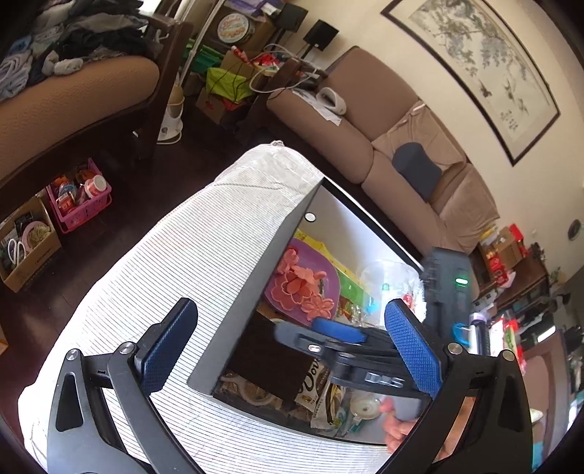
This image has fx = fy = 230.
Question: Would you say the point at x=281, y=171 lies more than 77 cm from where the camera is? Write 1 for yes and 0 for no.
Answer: 0

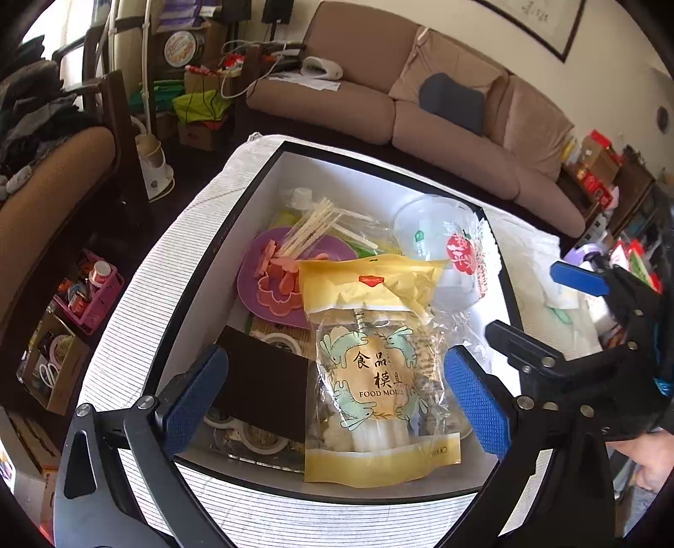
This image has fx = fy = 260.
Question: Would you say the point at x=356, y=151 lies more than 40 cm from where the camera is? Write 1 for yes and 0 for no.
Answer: 1

